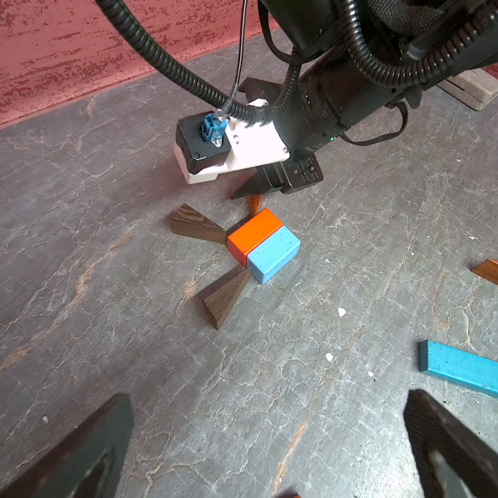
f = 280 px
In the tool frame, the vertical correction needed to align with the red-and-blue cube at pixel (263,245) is 4.9 cm down.
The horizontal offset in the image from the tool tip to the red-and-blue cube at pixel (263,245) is 0.6 cm left.
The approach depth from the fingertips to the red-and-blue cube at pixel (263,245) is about 21.2 cm.
